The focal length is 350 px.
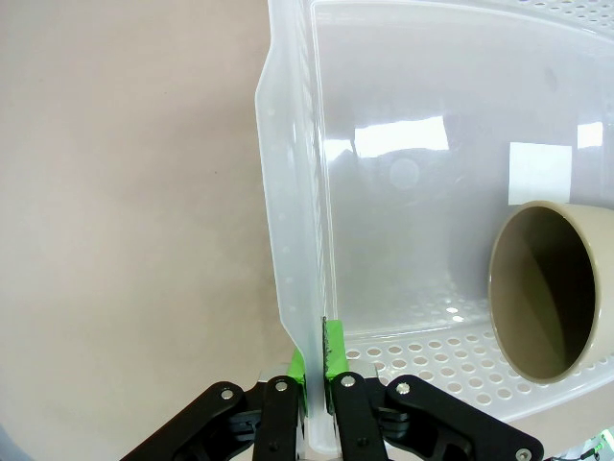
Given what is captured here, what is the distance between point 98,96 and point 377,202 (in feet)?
0.56

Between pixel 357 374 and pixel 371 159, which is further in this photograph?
pixel 371 159

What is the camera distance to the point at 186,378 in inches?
8.61

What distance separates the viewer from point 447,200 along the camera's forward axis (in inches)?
6.96

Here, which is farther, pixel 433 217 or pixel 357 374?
pixel 433 217

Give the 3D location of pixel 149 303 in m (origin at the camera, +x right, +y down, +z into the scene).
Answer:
(-0.099, 0.042, 0.201)

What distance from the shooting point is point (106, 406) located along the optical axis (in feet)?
0.77

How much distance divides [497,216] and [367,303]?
0.09 m

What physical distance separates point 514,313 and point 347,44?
0.543 feet

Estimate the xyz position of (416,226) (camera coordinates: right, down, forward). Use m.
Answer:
(0.060, -0.005, 0.182)

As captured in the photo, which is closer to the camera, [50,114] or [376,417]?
[376,417]

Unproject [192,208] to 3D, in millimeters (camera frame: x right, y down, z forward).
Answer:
(-62, -15, 183)

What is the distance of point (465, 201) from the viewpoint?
176 millimetres

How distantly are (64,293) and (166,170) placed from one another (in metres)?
0.12

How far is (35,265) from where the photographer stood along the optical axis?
0.20 meters

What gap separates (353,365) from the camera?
0.11 metres

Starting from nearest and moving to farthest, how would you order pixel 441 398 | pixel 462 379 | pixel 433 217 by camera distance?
pixel 441 398, pixel 462 379, pixel 433 217

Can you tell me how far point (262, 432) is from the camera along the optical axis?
7.9 cm

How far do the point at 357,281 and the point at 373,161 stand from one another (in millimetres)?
67

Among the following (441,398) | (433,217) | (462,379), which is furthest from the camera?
(433,217)

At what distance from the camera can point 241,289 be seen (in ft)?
0.64

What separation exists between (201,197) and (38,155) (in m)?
0.12

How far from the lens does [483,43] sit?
0.493 ft
